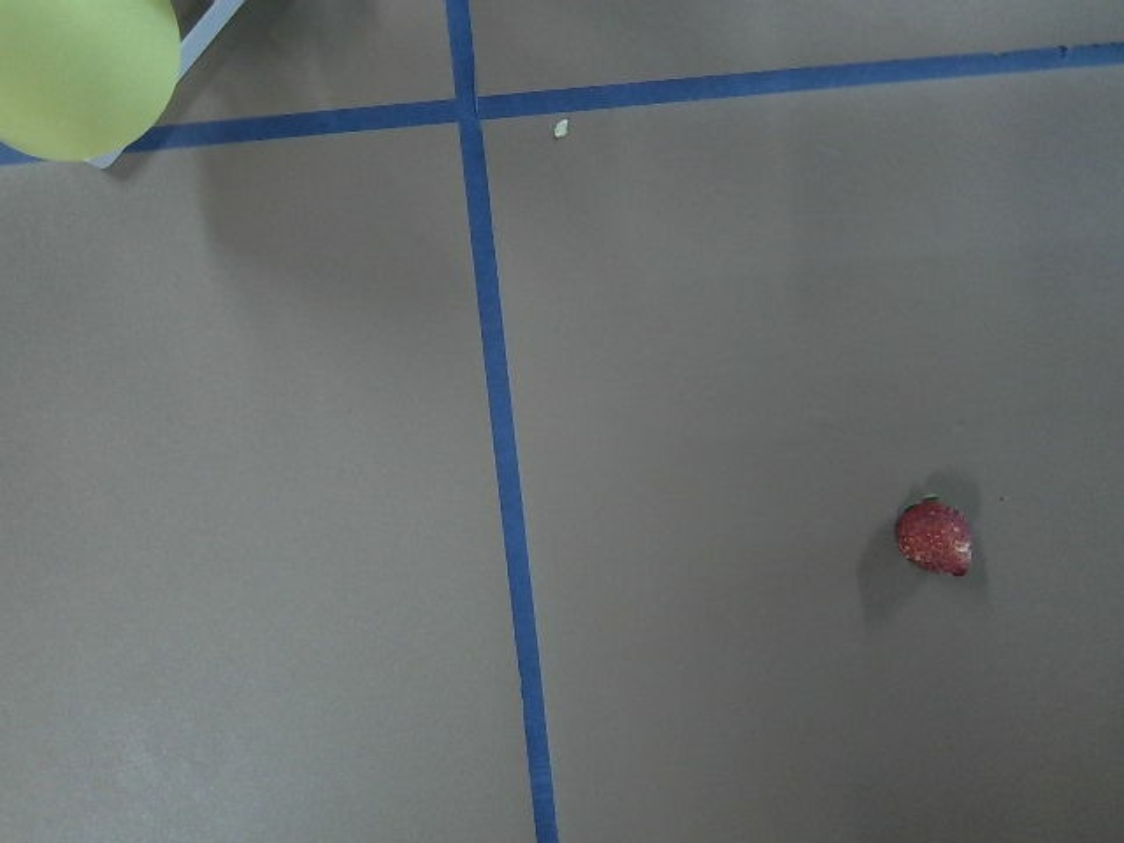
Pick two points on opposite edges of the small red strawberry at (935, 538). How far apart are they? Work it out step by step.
Actual span ≈ 2.8 cm
Edges: (919, 566), (954, 509)
Span in pixels = √((954 - 919)² + (566 - 509)²) = 67 px
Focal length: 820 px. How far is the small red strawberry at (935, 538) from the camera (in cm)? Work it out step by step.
Depth = focal length × actual span / span in pixels = 820 × 2.8 / 67 = 34.3 cm
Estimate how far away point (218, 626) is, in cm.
36.1
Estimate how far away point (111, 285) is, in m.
0.348
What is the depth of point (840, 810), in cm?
38.1
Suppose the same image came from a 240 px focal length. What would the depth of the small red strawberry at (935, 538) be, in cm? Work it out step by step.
Depth = focal length × actual span / span in pixels = 240 × 2.8 / 67 = 10.0 cm
